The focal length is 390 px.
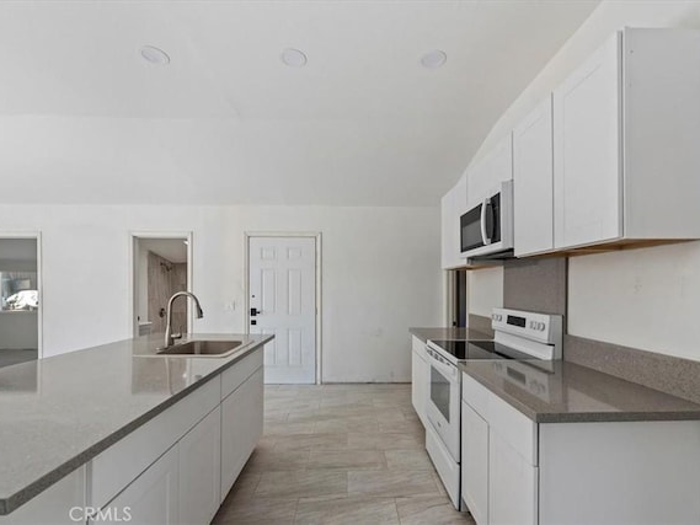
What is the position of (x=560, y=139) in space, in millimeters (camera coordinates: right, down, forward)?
(877, -512, 1618)

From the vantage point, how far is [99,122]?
12.1 ft

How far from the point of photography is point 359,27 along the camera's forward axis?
245 cm

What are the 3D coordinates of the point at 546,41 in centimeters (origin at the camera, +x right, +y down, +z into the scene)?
(122, -138, 242)

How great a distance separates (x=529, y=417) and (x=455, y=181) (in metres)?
3.64

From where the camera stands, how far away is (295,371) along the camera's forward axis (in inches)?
201

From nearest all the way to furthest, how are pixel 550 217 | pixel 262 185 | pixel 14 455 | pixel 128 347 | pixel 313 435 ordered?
pixel 14 455 → pixel 550 217 → pixel 128 347 → pixel 313 435 → pixel 262 185

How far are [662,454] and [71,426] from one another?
186 centimetres

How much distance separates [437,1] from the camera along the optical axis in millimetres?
2226

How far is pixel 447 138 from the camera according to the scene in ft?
12.6

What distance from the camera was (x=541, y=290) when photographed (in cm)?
247

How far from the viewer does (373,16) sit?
235 centimetres

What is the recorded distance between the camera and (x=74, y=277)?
5048 mm

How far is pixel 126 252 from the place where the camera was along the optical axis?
198 inches

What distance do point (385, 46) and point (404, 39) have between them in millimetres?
131

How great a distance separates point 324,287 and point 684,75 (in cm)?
417

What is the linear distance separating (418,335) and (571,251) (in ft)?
5.76

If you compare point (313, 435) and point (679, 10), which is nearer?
point (679, 10)

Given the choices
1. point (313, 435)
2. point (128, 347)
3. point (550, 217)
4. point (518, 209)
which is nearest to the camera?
point (550, 217)

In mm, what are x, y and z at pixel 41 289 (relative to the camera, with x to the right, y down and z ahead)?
(-3888, 342, 5041)

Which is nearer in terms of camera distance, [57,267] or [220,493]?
[220,493]

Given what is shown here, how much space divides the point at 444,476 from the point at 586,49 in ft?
8.57
